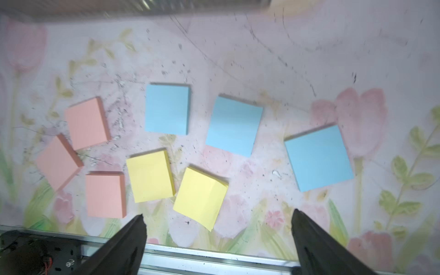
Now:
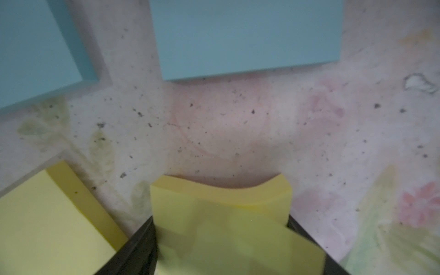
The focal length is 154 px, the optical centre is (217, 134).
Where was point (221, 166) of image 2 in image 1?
[211, 173]
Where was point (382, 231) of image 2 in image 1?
[259, 224]
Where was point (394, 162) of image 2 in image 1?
[266, 197]
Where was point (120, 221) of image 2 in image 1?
[172, 178]
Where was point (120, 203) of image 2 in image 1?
[175, 171]
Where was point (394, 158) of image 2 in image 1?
[266, 195]
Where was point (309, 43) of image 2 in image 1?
[243, 150]
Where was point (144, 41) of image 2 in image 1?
[204, 131]
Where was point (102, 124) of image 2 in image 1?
[182, 146]
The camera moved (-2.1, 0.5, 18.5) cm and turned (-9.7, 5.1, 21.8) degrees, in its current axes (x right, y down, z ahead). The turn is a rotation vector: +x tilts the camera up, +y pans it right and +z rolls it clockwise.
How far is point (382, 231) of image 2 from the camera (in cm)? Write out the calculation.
Match in image 1: (259, 224)
Lens distortion: small, but non-square pixels can throw off triangulation
Depth: about 9.9 cm
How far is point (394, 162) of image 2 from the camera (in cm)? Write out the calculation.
Match in image 1: (266, 197)
Lens distortion: small
With the camera's turn undone = (266, 197) rotated by (9.7, -5.1, -21.8) degrees = (264, 149)
Disparity in x = 264 - 394 = -130 px
Pixels from centre = 264 - 217 = 47 px
Depth = (focal length * move right - pixels from centre * move ahead) / disparity = (154 * (-2.1) - 47 * 18.5) / (-130) = (-323.4 - 869.5) / (-130) = -1192.9 / (-130) = 9.2 cm
